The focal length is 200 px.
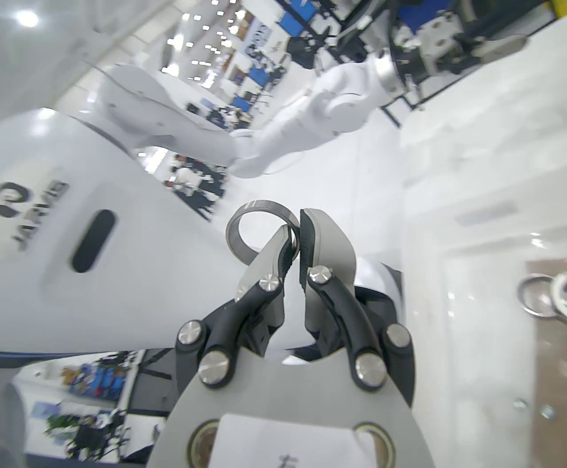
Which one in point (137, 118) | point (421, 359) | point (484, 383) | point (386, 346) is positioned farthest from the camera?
point (137, 118)

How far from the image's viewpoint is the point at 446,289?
0.276 meters

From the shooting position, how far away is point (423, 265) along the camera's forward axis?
12.15 inches

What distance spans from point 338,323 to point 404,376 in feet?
0.075

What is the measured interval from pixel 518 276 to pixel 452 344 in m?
0.111

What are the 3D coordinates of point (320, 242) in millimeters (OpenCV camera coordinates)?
(10, 12, 101)

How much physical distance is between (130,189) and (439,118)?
55.6 cm

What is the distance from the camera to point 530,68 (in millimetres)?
315

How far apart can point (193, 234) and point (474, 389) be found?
41.6 centimetres

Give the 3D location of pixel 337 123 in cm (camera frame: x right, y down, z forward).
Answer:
(7.0, -17.9, 37.0)

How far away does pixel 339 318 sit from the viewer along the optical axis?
0.070 meters

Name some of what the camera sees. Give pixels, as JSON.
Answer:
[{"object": "metal ring", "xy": [233, 239]}]

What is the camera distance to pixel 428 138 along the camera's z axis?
0.401m

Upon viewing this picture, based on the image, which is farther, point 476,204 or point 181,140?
point 181,140

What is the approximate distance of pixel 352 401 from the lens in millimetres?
51

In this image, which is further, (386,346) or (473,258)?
(473,258)

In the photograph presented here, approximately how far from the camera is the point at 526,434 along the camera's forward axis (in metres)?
0.179

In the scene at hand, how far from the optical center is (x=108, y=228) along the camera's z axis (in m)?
0.243
